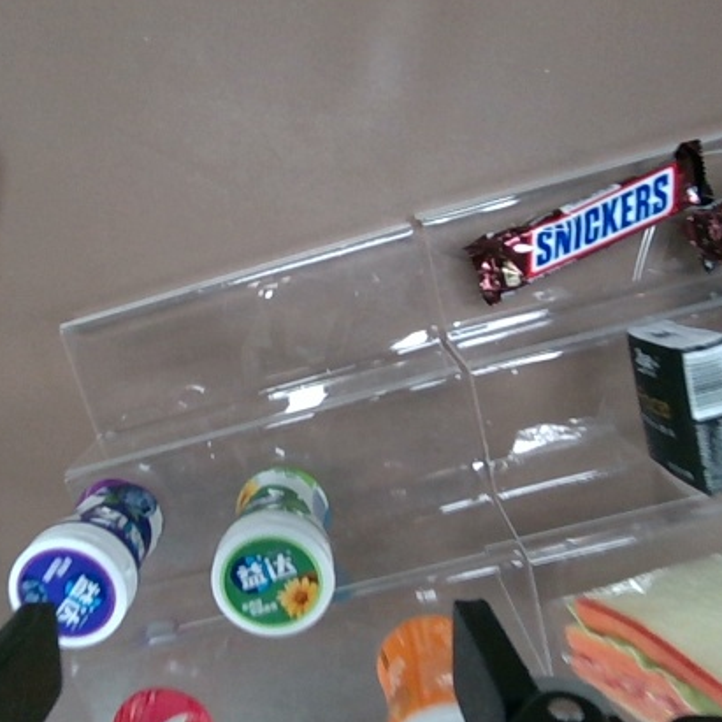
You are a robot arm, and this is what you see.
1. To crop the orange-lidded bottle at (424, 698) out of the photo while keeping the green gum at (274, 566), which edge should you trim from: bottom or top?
Bottom.
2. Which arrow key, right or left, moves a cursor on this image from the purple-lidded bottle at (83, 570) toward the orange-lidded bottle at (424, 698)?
Right.
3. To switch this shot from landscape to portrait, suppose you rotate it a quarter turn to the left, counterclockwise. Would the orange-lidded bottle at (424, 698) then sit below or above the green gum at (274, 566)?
Above.
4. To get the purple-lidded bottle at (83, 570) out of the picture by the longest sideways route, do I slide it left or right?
Right.
